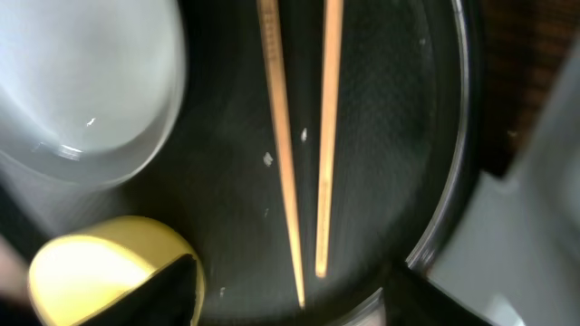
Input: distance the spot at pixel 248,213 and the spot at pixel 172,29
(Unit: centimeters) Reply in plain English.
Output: The vector from the spot at pixel 248,213 to the spot at pixel 172,29 has a length of 11.9 centimeters.
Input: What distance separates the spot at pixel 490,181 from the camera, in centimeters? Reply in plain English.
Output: In camera coordinates, the spot at pixel 490,181 has a depth of 13.9 centimeters.
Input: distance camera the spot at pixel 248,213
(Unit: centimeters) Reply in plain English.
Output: The camera is separated from the spot at pixel 248,213 by 19.9 centimeters.
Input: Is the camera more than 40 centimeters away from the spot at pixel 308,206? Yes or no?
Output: No
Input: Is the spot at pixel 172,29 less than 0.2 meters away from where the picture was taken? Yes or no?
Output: Yes
